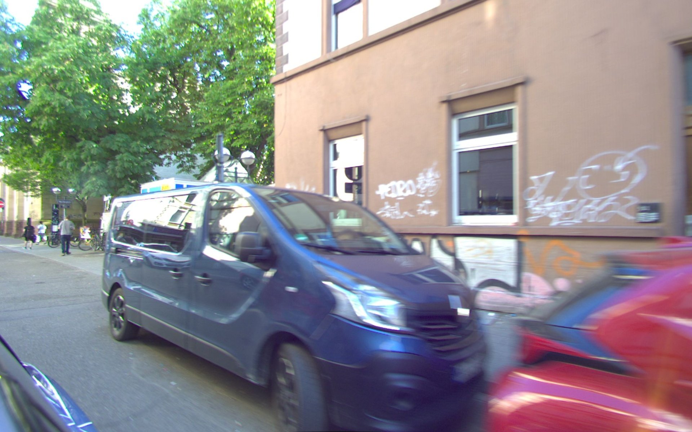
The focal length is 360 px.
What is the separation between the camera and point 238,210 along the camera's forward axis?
311 centimetres

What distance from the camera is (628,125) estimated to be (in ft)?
15.1

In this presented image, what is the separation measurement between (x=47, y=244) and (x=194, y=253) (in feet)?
79.4

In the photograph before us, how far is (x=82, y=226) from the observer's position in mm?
29822

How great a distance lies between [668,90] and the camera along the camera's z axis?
435cm

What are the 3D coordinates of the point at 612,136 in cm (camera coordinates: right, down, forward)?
(358, -100, 472)

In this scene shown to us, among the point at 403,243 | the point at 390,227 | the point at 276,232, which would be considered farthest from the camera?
the point at 390,227

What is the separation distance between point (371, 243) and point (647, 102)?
13.5 feet

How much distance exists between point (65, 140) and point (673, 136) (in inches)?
804

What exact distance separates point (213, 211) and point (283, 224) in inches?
41.2

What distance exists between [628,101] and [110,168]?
16844 mm

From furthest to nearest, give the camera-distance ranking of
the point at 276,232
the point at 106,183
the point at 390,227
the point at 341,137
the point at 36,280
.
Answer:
the point at 106,183 > the point at 36,280 > the point at 341,137 > the point at 390,227 > the point at 276,232

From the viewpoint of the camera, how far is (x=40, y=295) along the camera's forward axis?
767 cm

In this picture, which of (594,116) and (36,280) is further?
(36,280)

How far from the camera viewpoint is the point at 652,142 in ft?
14.6

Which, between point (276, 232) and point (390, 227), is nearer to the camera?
point (276, 232)

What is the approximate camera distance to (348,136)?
7872 mm

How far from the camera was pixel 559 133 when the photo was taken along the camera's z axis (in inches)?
202

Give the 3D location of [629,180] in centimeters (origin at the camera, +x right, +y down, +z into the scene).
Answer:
(369, -42, 461)

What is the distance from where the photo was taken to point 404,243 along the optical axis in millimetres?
3814

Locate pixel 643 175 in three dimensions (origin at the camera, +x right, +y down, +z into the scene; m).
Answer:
(3.80, -0.48, 4.51)

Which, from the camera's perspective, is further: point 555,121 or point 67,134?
point 67,134

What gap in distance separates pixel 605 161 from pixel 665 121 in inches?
28.5
